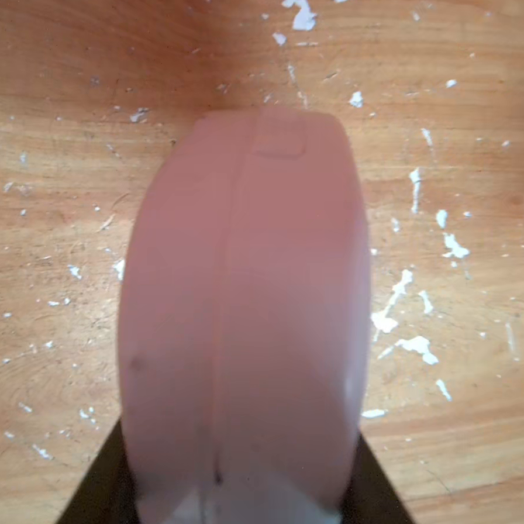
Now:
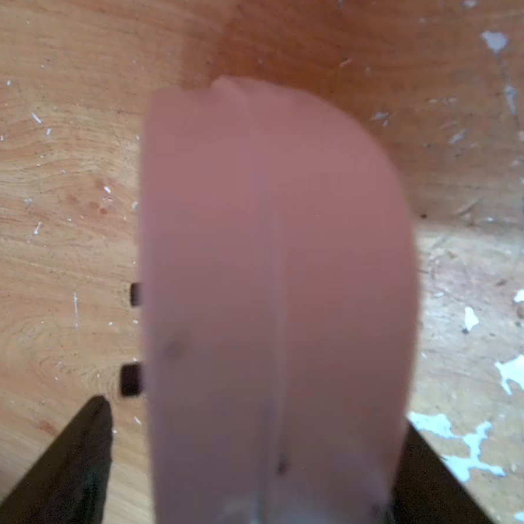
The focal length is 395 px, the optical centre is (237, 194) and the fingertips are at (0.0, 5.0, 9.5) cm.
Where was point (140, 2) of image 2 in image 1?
out of view
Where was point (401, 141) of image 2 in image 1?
[237, 103]
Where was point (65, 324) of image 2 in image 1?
out of view
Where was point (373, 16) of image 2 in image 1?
[211, 20]
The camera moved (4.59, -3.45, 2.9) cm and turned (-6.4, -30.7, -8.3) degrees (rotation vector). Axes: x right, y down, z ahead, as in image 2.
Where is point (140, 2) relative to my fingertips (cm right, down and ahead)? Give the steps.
In image 1: out of view, so can't triangulate
Estimated depth ≈ 13.1 cm
Right of the camera ≈ -3.2 cm
Down from the camera ≈ -6.0 cm
From the fingertips = (right, down, depth) − fingertips = (-3.2, -6.0, 13.1) − (0.0, 5.0, 9.5) = (-3.2, -11.0, 3.6) cm
Would the fingertips close on that exact spot? no
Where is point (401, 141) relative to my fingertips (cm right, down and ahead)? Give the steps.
In image 1: (237, 103)
Lens distortion: small
Corrected for the turn = (237, 103) rotated by (6.4, 30.7, 8.3) degrees = (497, 52)
Shift in x = 497 − 401 = 96 px
Pixels from centre = 497 − 237 = 260 px
Depth = (focal length × move right − pixels from centre × move ahead) ÷ shift = (395 × 4.59 − 260 × 2.9) ÷ 96 = (1813.05 − 754) ÷ 96 = 1059.05 ÷ 96 = 11.0 cm
Right of the camera = (x − centre x) × depth ÷ focal length = (401 − 237) × 11.0 ÷ 395 = 4.6 cm
Down from the camera = (y − centre y) × depth ÷ focal length = (141 − 194) × 11.0 ÷ 395 = -1.5 cm
From the fingertips = (right, down, depth) − fingertips = (4.6, -1.5, 11.0) − (0.0, 5.0, 9.5) = (4.6, -6.5, 1.5) cm
Would the fingertips close on that exact spot? no
